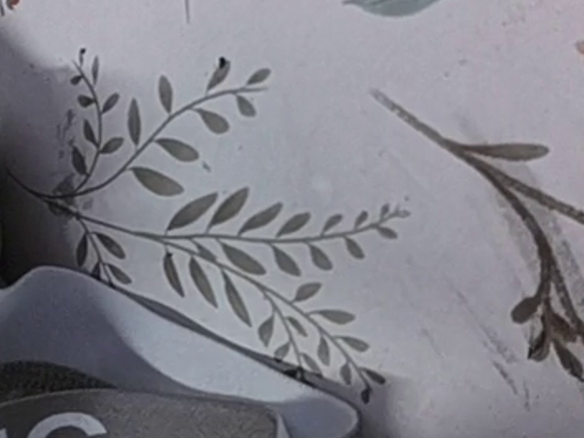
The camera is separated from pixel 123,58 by 11 cm.
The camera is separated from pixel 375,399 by 9 cm.
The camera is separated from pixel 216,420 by 10 cm.
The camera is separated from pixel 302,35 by 9 cm.
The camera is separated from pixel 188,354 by 10 cm.
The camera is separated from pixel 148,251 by 11 cm.
